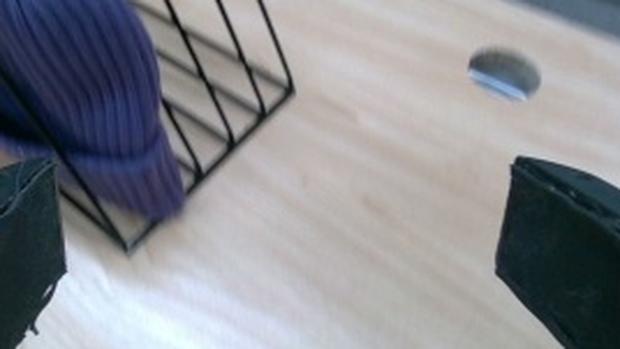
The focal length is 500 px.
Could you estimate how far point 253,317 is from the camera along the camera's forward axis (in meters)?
0.26

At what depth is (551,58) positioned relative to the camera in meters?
0.39

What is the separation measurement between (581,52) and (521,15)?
0.173ft

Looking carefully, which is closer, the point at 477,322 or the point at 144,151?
the point at 144,151

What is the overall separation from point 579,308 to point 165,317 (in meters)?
0.21

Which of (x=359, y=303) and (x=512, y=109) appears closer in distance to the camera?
(x=359, y=303)

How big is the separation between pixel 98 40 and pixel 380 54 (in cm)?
23.5

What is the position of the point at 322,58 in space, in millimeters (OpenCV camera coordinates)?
(8, -86, 372)

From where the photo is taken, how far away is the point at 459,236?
29.9 centimetres

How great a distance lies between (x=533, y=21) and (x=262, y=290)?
0.31 meters

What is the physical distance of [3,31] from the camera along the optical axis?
18.5 cm

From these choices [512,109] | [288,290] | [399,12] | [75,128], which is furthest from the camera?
[399,12]

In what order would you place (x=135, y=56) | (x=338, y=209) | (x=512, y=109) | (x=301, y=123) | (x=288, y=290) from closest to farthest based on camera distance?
(x=135, y=56), (x=288, y=290), (x=338, y=209), (x=301, y=123), (x=512, y=109)

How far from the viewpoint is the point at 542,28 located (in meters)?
0.41

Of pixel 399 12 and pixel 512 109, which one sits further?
pixel 399 12

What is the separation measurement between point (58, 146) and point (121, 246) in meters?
0.07

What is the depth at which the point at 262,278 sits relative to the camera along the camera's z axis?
27.2 cm

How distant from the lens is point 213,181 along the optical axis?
0.993 ft

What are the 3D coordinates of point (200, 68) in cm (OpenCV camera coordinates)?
(-6.6, -6.4, 29.2)

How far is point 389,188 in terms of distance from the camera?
0.31 metres

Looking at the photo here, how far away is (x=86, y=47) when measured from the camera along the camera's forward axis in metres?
0.19

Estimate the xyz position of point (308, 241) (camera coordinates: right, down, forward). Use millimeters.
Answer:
(-2, 37, 288)

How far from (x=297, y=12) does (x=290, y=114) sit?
10.9 cm
